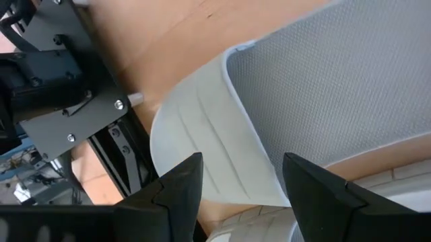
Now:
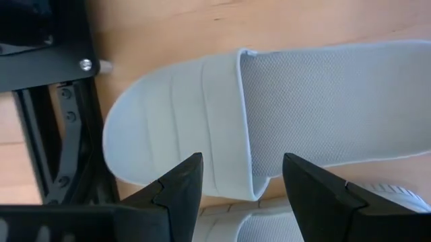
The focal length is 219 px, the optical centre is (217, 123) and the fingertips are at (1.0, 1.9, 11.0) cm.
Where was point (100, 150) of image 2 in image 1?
[155, 172]
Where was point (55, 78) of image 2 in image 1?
[104, 122]
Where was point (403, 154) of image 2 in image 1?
out of view
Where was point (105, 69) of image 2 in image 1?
[136, 102]
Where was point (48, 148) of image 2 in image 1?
[122, 176]
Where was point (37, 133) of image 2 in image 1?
[112, 166]
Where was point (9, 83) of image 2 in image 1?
[80, 135]
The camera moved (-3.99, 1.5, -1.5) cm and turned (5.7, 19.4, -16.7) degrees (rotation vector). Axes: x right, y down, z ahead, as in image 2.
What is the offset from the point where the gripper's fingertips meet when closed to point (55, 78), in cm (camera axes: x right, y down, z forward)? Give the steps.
Same point in image 1: (104, 122)
Lens distortion: small
With the camera's turn undone = (104, 122) rotated by (-5.7, -19.4, 16.7) degrees = (-10, 92)
Shift in x = -10 - 55 = -65 px
Pixels from centre = -10 - 217 = -227 px
Depth = (focal length * move right - pixels from centre * move ahead) / shift = (219 * (-3.99) - (-227) * (-1.5)) / (-65) = (-873.81 - 340.5) / (-65) = -1214.31 / (-65) = 18.7 cm
Right of the camera ≈ -14.1 cm
Down from the camera ≈ -3.9 cm
Offset = (right, down, depth) - fingertips = (-14.1, -3.9, 18.7) - (1.0, 1.9, 11.0) = (-15.1, -5.8, 7.7) cm
If I closed now, would that point be between the fingertips? no
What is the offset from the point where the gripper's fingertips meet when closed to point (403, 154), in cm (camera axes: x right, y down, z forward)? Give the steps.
Same point in image 1: out of view, so can't triangulate
Depth ≈ 16.8 cm
Right of the camera ≈ 14.5 cm
Down from the camera ≈ 2.4 cm
Offset = (right, down, depth) - fingertips = (14.5, 2.4, 16.8) - (1.0, 1.9, 11.0) = (13.5, 0.5, 5.8) cm
If I closed now, would that point be between the fingertips? no
